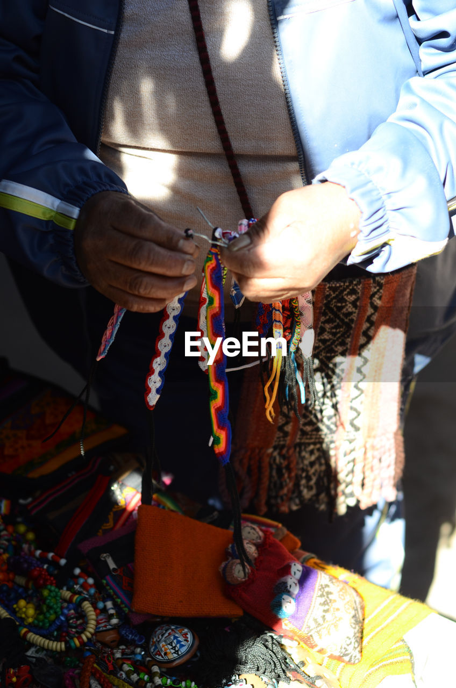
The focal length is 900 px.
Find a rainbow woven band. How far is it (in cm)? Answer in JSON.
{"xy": [220, 358], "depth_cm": 72.8}
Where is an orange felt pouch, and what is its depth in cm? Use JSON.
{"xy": [179, 566], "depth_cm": 81.5}
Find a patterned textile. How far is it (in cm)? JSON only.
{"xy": [341, 410], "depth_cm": 94.3}
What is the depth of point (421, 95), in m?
0.748
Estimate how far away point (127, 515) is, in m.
0.886
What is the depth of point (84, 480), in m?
0.919
